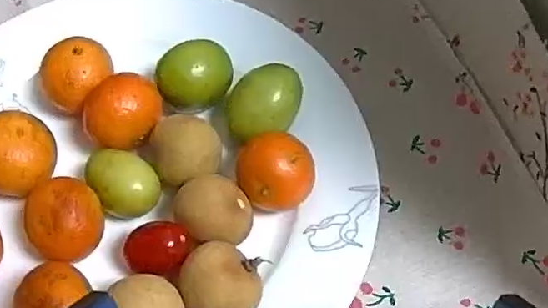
width of the green fruit at pixel (193,73) in scene: 3.1 centimeters
